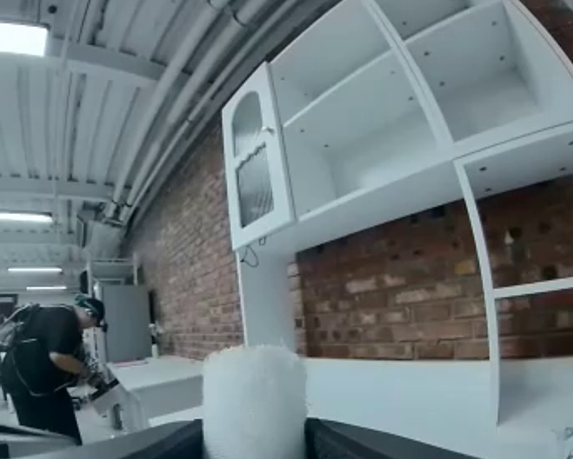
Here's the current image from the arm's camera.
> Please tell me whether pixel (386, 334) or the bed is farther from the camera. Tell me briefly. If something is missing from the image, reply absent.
absent
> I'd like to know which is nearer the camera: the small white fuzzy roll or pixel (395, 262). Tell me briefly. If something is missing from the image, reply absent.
It's the small white fuzzy roll.
